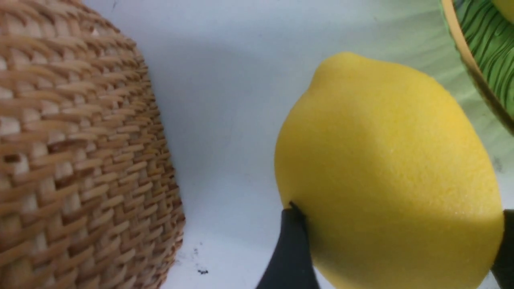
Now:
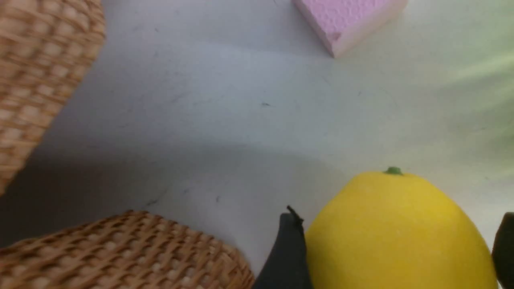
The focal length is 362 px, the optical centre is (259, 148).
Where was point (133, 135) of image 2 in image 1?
out of view
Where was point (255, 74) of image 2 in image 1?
out of view
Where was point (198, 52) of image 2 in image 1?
out of view
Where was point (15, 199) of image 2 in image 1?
out of view
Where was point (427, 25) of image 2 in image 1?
out of view
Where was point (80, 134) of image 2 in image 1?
out of view
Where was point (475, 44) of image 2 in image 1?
out of view
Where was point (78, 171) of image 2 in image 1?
out of view
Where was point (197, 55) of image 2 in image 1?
out of view
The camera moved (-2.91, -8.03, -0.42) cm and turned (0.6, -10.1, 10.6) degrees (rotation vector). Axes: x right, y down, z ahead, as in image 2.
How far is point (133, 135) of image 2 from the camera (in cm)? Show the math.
In image 1: out of view, so can't triangulate
Estimated depth ≈ 18.2 cm
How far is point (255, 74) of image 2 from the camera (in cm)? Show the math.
In image 1: out of view, so can't triangulate
Estimated depth ≈ 17.1 cm
